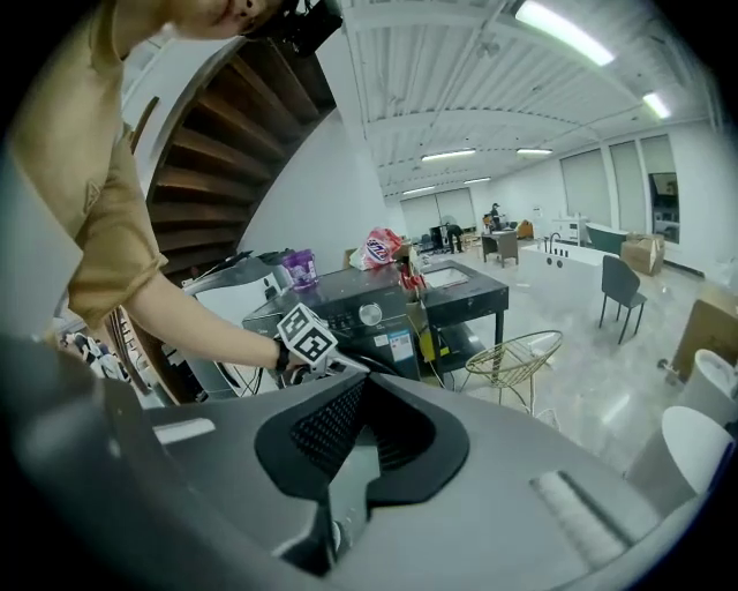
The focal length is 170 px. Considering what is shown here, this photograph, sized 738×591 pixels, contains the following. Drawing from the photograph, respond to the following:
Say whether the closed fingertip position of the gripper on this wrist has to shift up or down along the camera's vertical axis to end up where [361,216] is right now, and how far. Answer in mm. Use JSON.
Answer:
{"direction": "up", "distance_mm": 817}

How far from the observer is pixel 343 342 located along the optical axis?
1.708 ft

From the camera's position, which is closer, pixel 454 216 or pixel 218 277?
pixel 218 277

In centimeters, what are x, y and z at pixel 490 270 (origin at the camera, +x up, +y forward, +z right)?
(37.4, 336.7, 265.2)

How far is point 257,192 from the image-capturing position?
159.7 cm

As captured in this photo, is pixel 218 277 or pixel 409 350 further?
pixel 218 277

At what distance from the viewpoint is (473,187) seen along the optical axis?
15.656 ft

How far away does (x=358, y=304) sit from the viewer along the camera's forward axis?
0.49 m

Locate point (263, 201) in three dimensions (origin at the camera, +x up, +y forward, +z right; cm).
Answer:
(97.1, 166.7, -119.4)

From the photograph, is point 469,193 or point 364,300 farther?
point 469,193

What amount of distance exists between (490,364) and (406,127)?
3.09m

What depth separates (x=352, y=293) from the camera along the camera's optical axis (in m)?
0.50

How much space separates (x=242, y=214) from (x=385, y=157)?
301.6 cm

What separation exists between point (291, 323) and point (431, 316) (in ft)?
2.67

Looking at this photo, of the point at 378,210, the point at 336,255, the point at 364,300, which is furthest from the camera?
the point at 378,210

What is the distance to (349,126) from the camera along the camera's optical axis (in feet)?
5.04

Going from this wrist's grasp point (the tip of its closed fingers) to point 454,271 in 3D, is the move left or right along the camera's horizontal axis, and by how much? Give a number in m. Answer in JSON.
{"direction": "right", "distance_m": 0.719}

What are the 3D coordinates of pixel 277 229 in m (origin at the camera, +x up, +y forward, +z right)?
(0.662, 1.782, -1.043)

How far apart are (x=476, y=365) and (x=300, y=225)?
6.618 ft

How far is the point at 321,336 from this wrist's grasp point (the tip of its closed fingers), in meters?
0.20

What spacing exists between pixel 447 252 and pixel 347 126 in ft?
15.59

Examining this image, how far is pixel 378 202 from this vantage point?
2.24m

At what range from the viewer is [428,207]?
5.12m

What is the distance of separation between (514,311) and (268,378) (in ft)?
8.57

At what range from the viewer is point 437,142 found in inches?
106.66

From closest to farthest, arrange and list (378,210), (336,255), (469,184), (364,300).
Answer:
1. (364,300)
2. (336,255)
3. (378,210)
4. (469,184)

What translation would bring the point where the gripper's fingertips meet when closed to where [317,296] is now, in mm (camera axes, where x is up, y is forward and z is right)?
(24, 484, -174)
